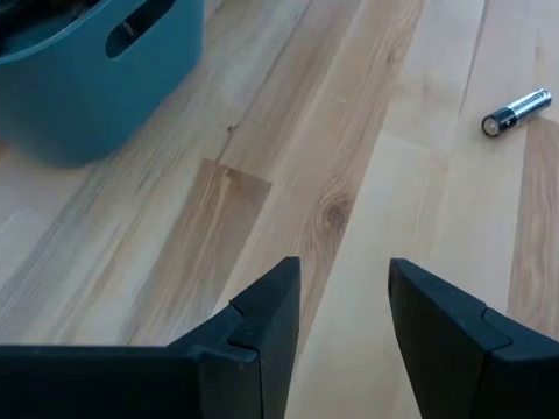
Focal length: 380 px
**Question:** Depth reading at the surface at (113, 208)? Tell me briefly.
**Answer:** 18.9 centimetres from the camera.

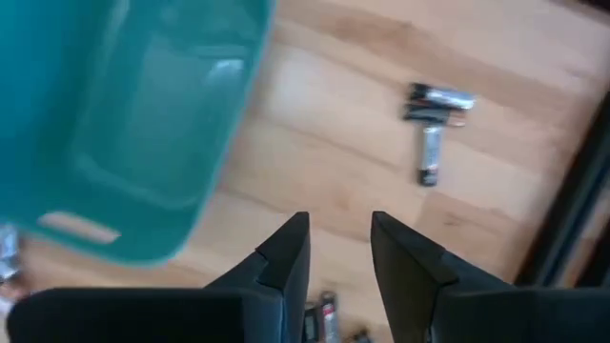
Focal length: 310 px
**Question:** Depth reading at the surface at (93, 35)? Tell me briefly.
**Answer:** 23.1 centimetres from the camera.

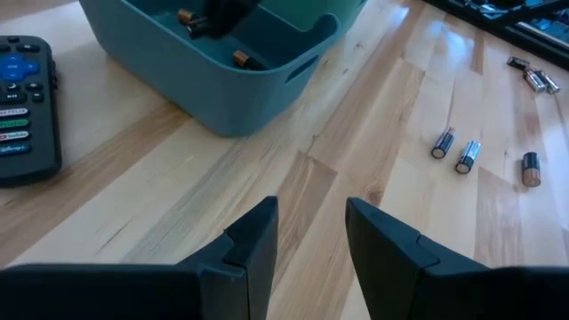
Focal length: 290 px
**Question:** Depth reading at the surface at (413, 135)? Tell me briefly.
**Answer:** 31.2 centimetres from the camera.

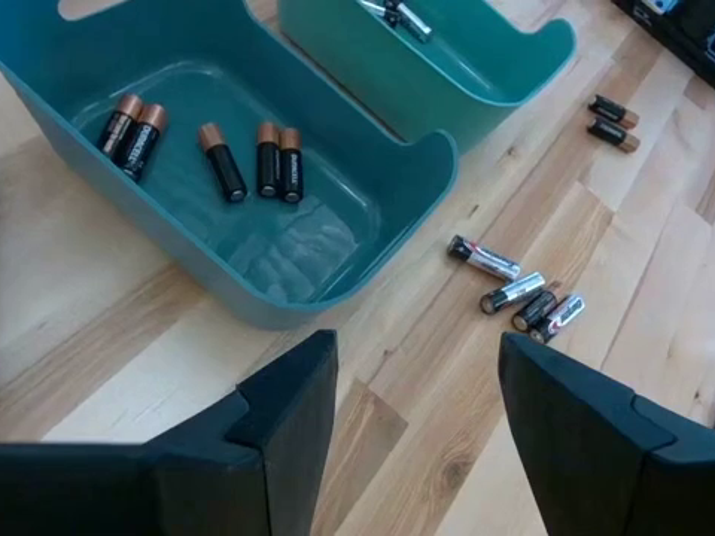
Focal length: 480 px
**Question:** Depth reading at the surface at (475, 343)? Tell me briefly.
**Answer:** 30.3 centimetres from the camera.

